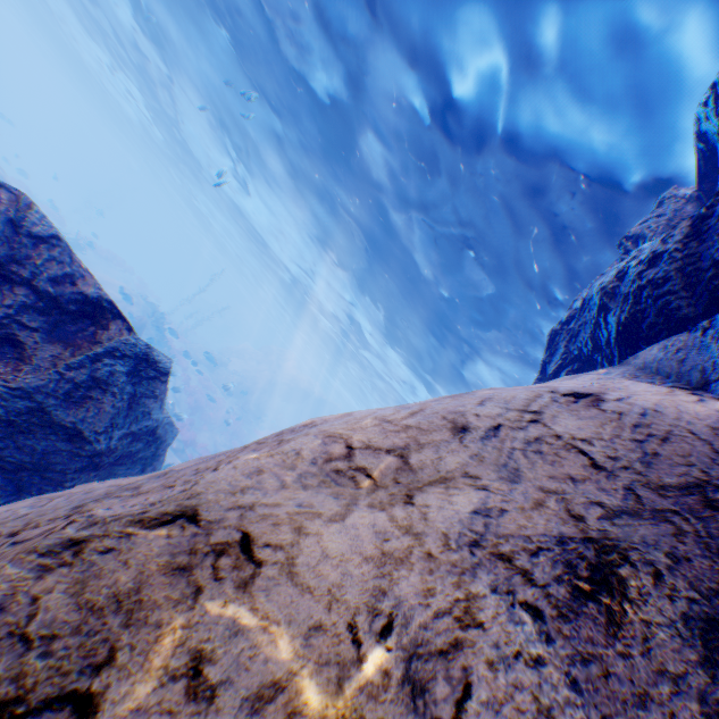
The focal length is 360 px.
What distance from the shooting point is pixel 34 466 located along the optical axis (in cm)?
369

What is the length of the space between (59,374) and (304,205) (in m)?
15.6

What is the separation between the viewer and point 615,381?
2692 millimetres

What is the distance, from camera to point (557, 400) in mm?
2144

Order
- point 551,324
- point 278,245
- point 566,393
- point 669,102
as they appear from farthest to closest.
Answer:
point 278,245, point 551,324, point 669,102, point 566,393

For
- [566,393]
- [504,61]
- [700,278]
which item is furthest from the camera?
[504,61]

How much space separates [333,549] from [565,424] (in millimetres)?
1388

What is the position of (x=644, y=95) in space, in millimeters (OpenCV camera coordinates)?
(4065, -3760, 5159)

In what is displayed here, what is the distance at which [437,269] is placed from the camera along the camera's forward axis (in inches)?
490

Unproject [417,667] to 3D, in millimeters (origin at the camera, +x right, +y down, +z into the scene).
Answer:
(157, 837, 993)

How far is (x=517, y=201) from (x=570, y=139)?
178 centimetres

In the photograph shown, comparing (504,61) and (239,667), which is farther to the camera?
(504,61)

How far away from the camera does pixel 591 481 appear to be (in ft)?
5.58

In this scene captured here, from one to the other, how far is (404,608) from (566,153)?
25.9 ft

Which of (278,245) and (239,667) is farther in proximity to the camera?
(278,245)

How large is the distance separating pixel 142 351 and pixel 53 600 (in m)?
3.58

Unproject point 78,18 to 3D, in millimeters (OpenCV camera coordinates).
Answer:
(-19253, -23389, 24845)

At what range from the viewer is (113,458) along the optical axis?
14.6 feet

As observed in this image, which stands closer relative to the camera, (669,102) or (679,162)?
(669,102)

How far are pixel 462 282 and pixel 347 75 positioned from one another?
6547 millimetres

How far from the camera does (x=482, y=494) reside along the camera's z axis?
1534 millimetres

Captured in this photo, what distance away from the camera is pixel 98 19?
2178 cm

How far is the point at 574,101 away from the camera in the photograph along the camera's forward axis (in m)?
5.87
